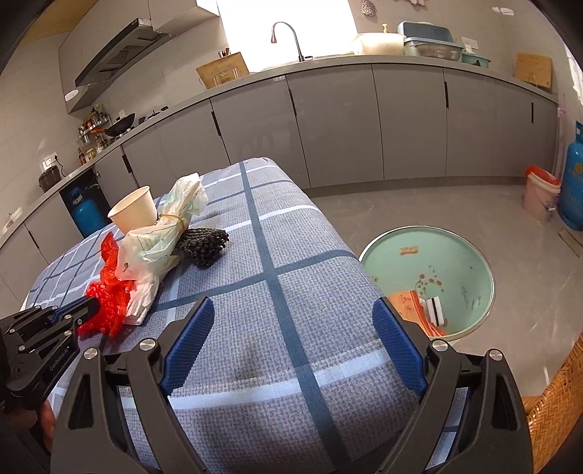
Operator: So how far away from us is point (336,144) in this picture (millimeters)?
Robot: approx. 1087 mm
Operator: Camera distance of point (147,177) (millimeters)?
Robot: approx. 1320 mm
Operator: Tell me if point (155,191) is beyond 700 mm from the camera. Write 1 for yes and 0 for no.
Robot: 1
Operator: For point (473,149) and point (222,303), which is farther from the camera?
Robot: point (473,149)
Operator: What's the range from the camera to point (175,345) (millimeters)?
Robot: approx. 70 mm
Operator: What's the range from the camera to point (242,83) (millimeters)?
Robot: approx. 918 mm
